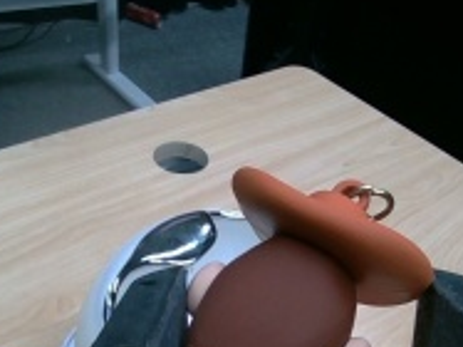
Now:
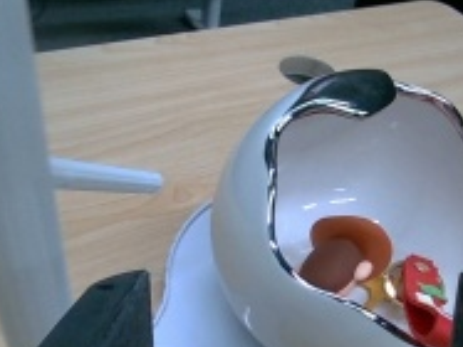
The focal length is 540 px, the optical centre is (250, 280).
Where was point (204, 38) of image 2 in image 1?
[80, 136]
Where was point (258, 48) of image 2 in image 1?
[133, 139]
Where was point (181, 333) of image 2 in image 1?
out of view
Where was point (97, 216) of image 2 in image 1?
out of view
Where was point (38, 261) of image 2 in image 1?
out of view
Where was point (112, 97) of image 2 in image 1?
out of view
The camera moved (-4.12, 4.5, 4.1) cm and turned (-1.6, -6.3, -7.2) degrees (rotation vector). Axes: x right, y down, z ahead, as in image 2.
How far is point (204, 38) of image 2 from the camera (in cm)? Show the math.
Same point in image 1: (80, 136)
Lens distortion: small
Without the rotation = (80, 136) rotated by (1.6, 6.3, 7.2) degrees = (162, 108)
Disparity in y = 108 - 38 = 70 px
Pixels from centre = 108 - 280 = -172 px
Depth = (focal length * move down - pixels from centre * move ahead) / disparity = (540 * 4.5 - (-172) * 4.1) / 70 = (2430 - (-705.2)) / 70 = 3135.2 / 70 = 44.8 cm
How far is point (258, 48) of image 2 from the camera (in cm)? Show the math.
Same point in image 1: (133, 139)
Lens distortion: small
Without the rotation = (133, 139) rotated by (1.6, 6.3, 7.2) degrees = (212, 115)
Disparity in y = 115 - 48 = 67 px
Pixels from centre = 115 - 280 = -165 px
Depth = (focal length * move down - pixels from centre * move ahead) / disparity = (540 * 4.5 - (-165) * 4.1) / 67 = (2430 - (-676.5)) / 67 = 3106.5 / 67 = 46.4 cm
